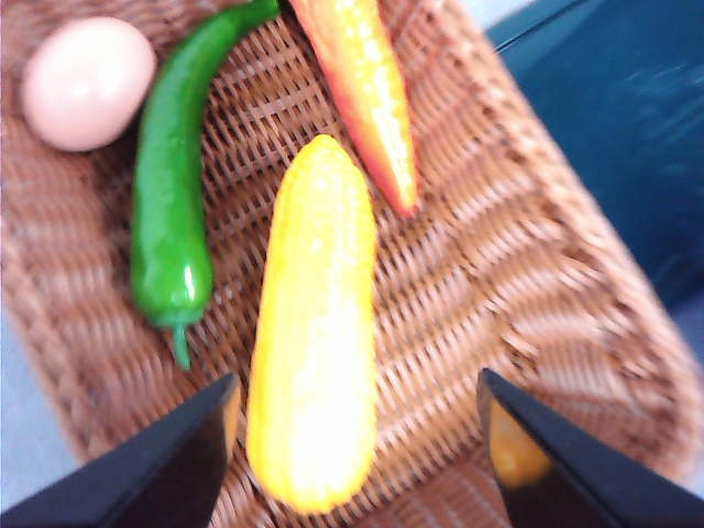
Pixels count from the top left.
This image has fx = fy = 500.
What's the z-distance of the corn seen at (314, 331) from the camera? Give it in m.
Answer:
About 0.179m
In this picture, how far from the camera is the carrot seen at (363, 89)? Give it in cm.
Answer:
About 21.1cm
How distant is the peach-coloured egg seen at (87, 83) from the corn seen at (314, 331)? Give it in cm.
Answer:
About 13.7cm
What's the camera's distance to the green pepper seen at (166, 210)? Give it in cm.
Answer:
About 20.2cm
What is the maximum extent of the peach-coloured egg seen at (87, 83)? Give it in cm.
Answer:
About 6.1cm
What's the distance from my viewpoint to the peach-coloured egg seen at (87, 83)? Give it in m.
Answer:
About 0.203m
